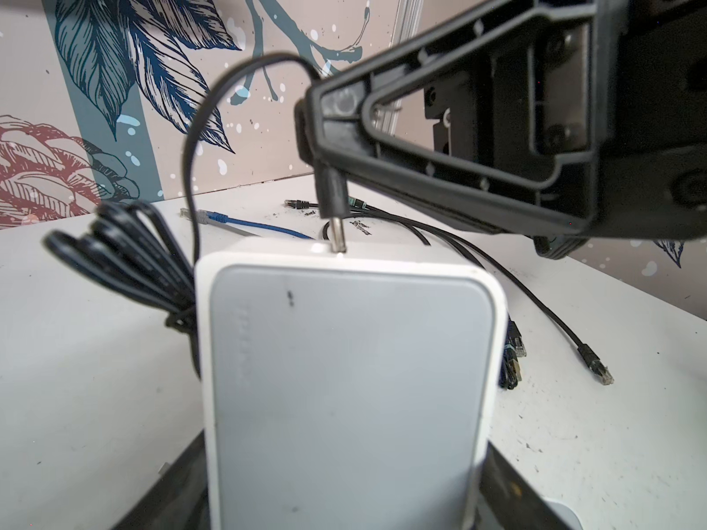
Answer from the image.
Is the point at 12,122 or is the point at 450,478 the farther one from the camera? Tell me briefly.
Probably the point at 12,122.
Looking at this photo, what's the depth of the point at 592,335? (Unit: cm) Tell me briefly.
Close to 39.9 cm.
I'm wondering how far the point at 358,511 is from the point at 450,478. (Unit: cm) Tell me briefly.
Roughly 2.4 cm.
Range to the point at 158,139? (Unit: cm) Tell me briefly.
About 46.2 cm.
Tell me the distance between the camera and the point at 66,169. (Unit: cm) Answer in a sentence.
Its depth is about 39.4 cm.
